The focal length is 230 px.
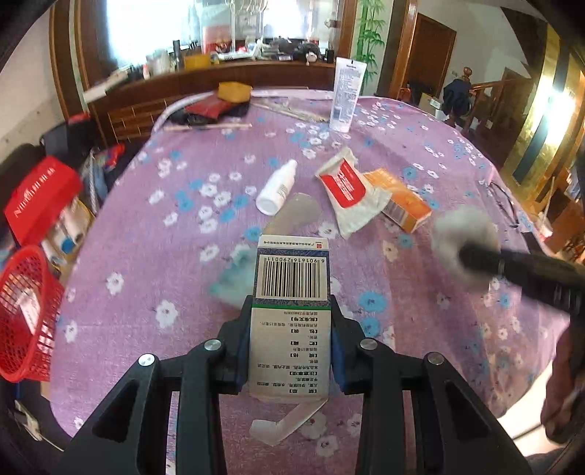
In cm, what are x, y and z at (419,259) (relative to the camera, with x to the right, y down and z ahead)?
(15.0, 2.5, 23.7)

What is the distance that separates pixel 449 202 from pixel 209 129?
47.9 centimetres

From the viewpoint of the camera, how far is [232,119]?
17.51 inches

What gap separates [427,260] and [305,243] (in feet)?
0.666

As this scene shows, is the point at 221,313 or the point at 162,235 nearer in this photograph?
the point at 221,313

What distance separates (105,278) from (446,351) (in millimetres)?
374

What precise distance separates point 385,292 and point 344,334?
0.136 metres

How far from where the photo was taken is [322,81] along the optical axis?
735 mm

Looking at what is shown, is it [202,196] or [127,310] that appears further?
[202,196]

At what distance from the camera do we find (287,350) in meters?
0.085

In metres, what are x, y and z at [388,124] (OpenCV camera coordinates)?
(0.254, -0.302, 0.508)

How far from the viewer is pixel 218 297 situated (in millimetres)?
195

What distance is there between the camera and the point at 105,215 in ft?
0.812

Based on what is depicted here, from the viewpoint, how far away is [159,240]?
0.756 ft

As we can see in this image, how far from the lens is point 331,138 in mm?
404

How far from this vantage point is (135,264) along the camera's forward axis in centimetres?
20.7

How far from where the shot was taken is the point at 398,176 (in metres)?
0.345

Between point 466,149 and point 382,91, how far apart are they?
585 millimetres

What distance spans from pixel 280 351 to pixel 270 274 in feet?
0.114

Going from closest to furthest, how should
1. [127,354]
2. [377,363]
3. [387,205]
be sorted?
[377,363] < [127,354] < [387,205]

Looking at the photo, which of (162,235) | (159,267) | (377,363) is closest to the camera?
(377,363)

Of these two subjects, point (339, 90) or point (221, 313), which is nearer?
point (221, 313)

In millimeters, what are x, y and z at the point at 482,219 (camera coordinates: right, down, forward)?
(143, -14, 125)
